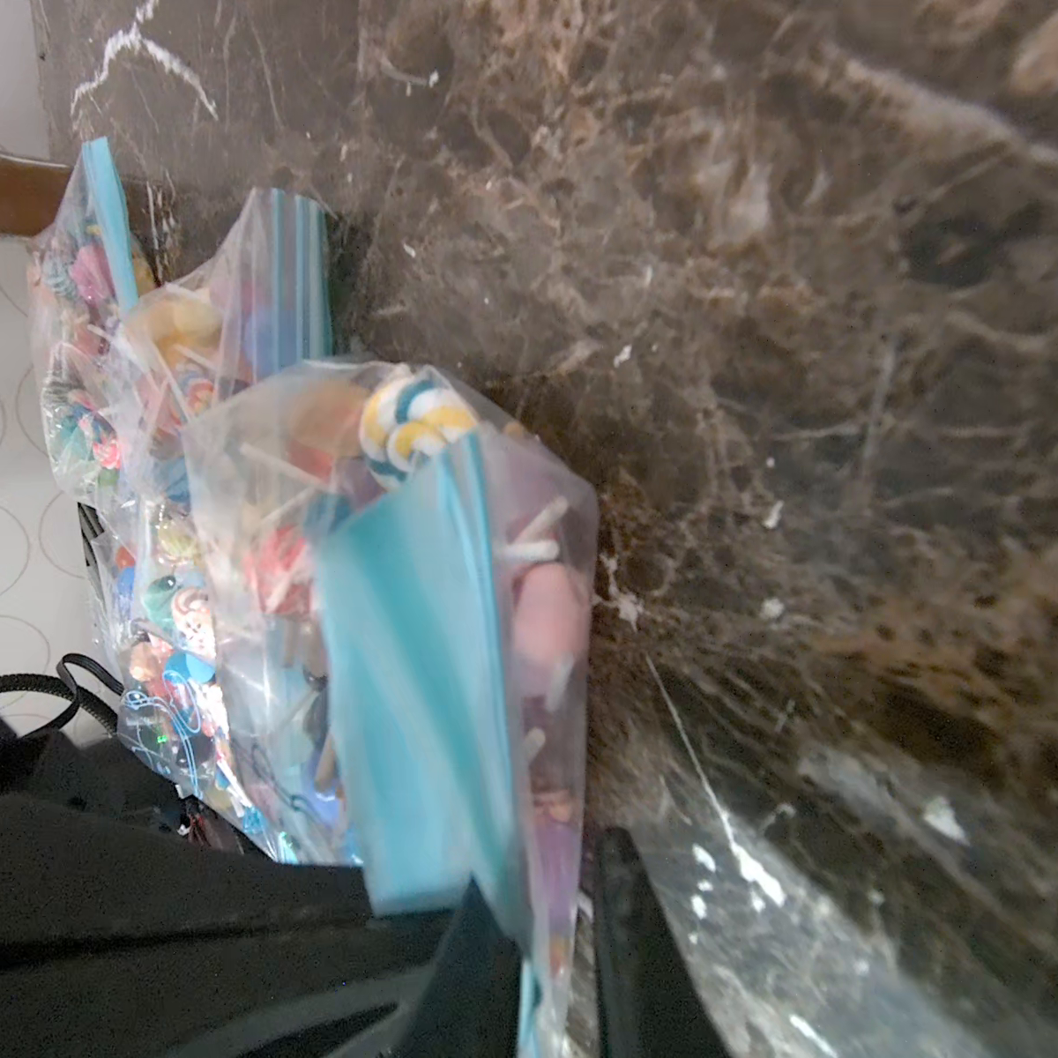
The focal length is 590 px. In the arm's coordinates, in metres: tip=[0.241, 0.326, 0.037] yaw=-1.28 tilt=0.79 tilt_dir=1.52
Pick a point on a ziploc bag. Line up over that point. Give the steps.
Ziploc bag: pixel (87, 273)
Going straight down, the gripper lands at: (658, 783)
Error right in the image ~ -0.278 m
Error up in the image ~ 0.114 m
Image right, in the arm's axes = (cos(yaw), sin(yaw)) = (cos(-1.28), sin(-1.28)) = (0.287, -0.958)
Image up, in the arm's axes = (-sin(yaw), cos(yaw)) = (0.958, 0.287)
Move = error right * image right + error up * image up = -0.278 * (0.287, -0.958) + 0.114 * (0.958, 0.287) = (0.029, 0.299) m
New position = tip + move = (0.241, 0.326) + (0.029, 0.299) = (0.270, 0.625) m
Length of the move = sqrt(0.029**2 + 0.299**2) = 0.300 m
Already lined up (within 0.02 m)? 0.300 >= 0.02, so no
